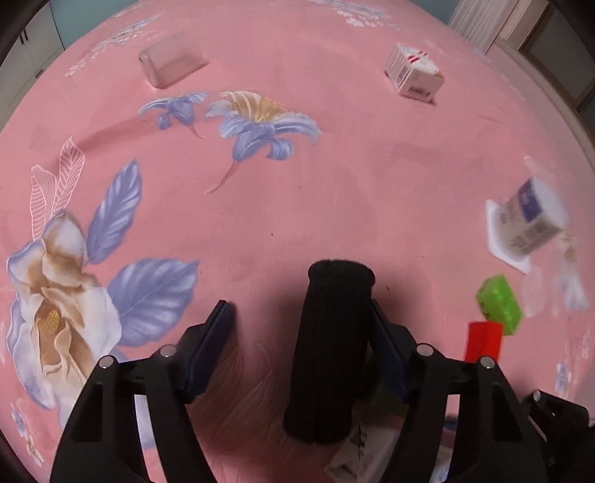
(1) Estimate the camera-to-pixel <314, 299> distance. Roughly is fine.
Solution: 10cm.
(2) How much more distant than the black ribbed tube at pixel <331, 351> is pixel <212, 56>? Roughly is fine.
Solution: 10cm.
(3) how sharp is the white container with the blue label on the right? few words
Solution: a bit blurry
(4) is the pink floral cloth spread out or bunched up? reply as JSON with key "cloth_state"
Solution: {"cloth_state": "spread out"}
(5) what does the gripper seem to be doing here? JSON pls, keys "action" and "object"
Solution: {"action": "picking up or placing", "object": "black cylinder"}
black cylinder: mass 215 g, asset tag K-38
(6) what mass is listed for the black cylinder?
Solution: The black cylinder's listed mass is 215 g.
